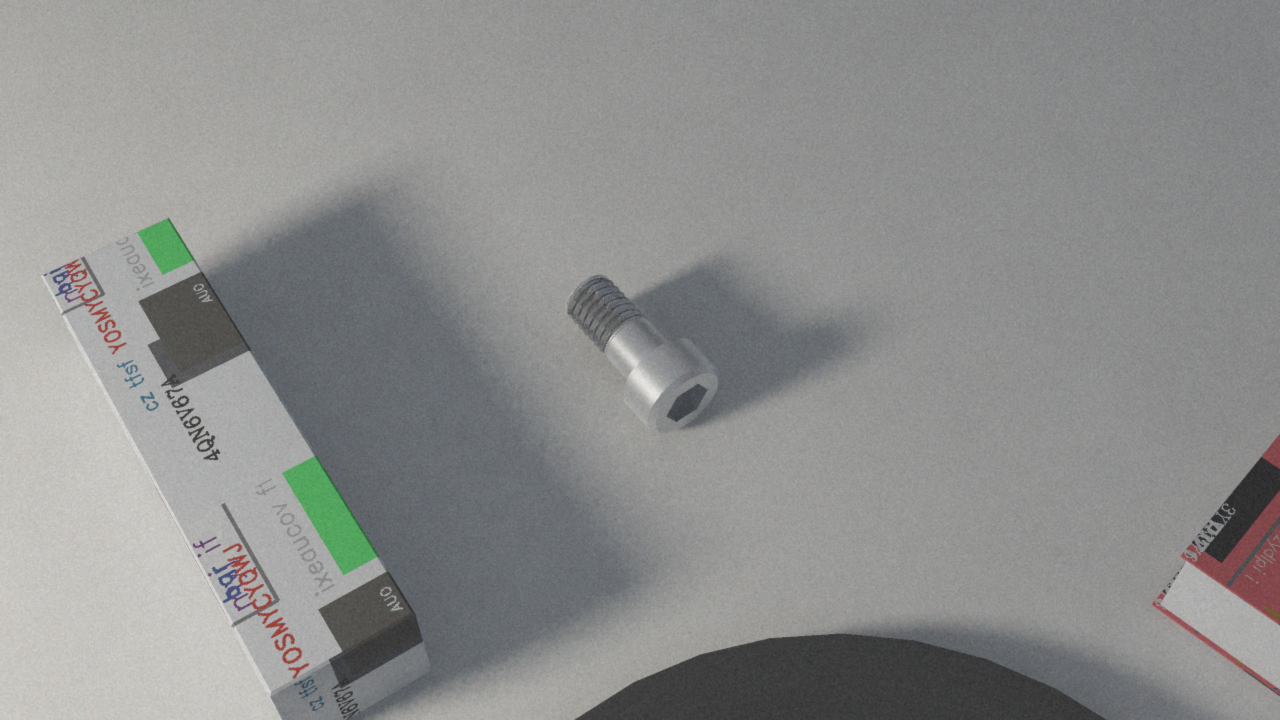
Looking at this photo, what's the depth of the bolt located at x=644, y=357? Reply in plain English.
It's 52.2 centimetres away.
Give me the range from the camera to the surface at x=1085, y=543. Reply in plain English.
51.5 centimetres.
Can you tell how far the surface at x=1127, y=603 is from the camera? Reply in plain English.
The surface at x=1127, y=603 sits about 50.2 centimetres away.
Find the distance between the box located at x=240, y=480 and the camera. Reply in plain English.
Somewhere near 48.2 centimetres.
